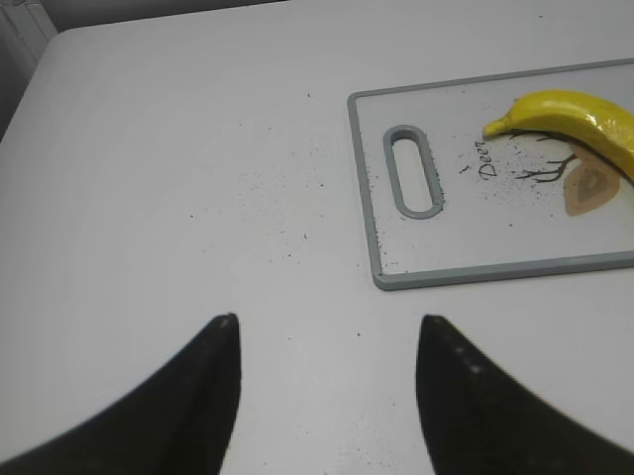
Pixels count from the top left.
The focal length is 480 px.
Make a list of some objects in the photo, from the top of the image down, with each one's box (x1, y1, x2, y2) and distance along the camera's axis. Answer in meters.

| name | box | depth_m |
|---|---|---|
| white cutting board | [349, 60, 634, 290] | 0.389 |
| yellow banana | [483, 90, 634, 180] | 0.402 |

